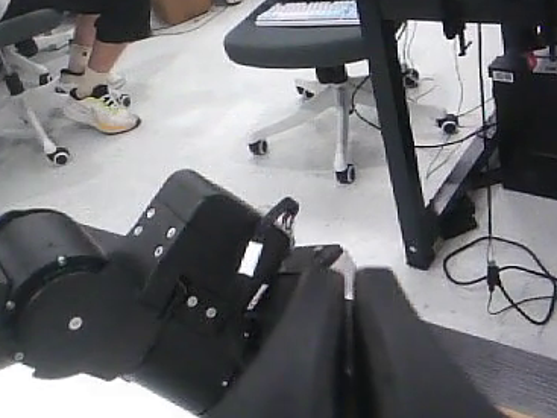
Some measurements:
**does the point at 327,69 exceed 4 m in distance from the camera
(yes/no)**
No

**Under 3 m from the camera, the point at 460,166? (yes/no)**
Yes

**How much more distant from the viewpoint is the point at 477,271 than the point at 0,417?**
I'd say 1.00 m.

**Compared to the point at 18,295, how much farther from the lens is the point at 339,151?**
1.72 m behind.

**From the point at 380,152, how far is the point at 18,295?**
I get 1.83 m.

